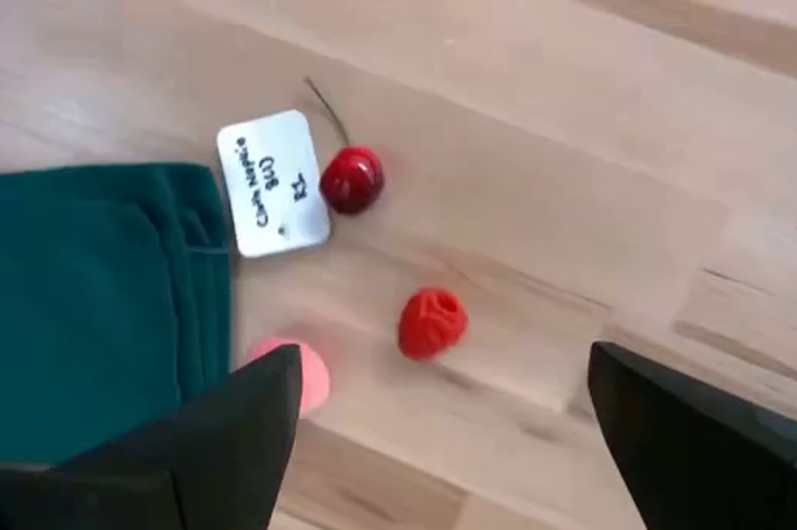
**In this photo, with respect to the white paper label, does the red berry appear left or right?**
right

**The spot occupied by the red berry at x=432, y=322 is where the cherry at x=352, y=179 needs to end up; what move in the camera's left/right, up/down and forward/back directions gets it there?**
0.027m right, then 0.048m down, then 0.003m forward

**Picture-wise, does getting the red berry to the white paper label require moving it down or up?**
up

